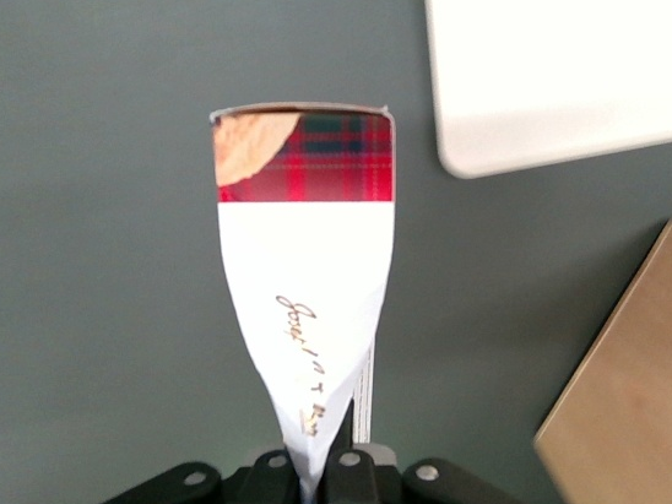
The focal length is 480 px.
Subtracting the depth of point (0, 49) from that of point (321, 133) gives -31.6 centimeters.
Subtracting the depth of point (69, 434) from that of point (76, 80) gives -18.4 centimeters.
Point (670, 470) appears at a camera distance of 44.8 centimeters.
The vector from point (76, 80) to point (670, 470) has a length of 67.7 centimeters.
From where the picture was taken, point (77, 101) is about 45.1 centimeters away.
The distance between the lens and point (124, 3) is 41.9 centimeters.
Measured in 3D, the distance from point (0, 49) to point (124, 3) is 11.7 centimeters.
